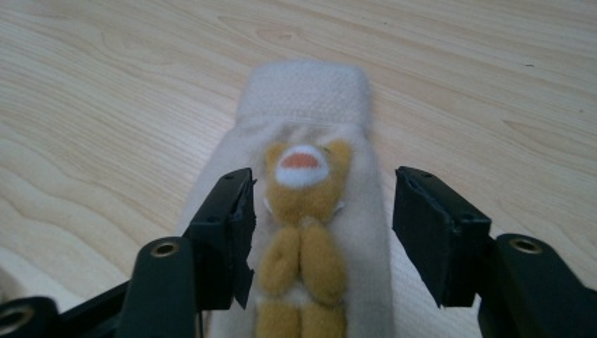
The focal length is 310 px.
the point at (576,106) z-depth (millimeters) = 185
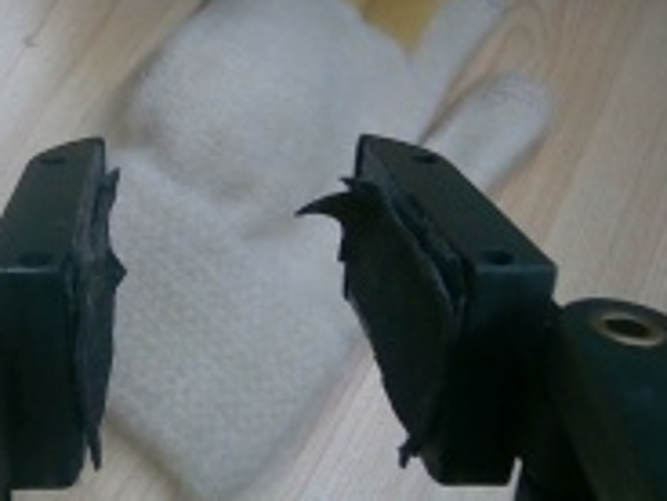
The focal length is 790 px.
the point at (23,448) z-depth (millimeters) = 80
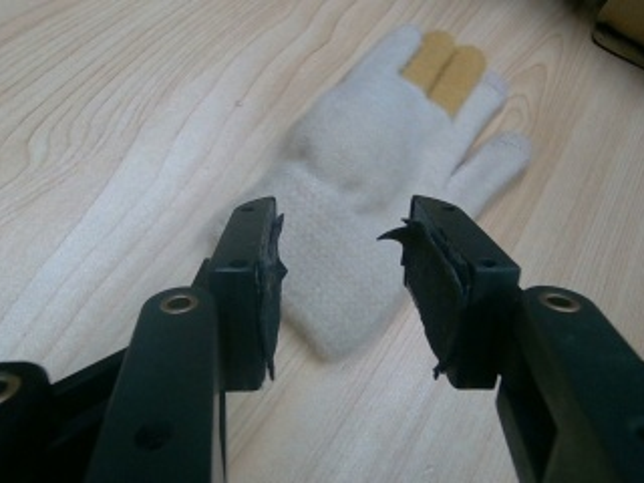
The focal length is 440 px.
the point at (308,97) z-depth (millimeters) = 228
